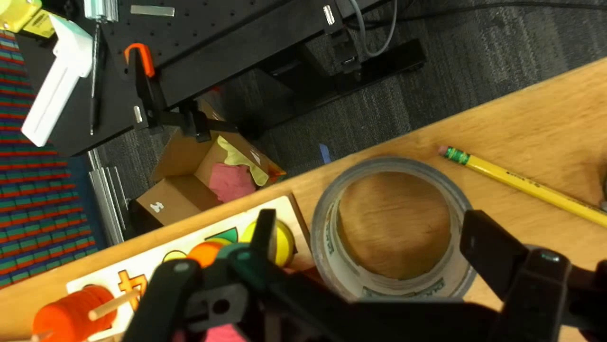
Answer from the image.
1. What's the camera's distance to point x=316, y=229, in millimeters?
198 millimeters
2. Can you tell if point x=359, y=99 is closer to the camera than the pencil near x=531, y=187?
no
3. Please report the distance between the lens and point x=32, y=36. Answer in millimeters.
454 millimeters
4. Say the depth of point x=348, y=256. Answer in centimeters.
24.0 centimeters
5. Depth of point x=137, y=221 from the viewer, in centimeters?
127.8 centimeters
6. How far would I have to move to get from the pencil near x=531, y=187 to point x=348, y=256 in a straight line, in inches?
4.7 inches
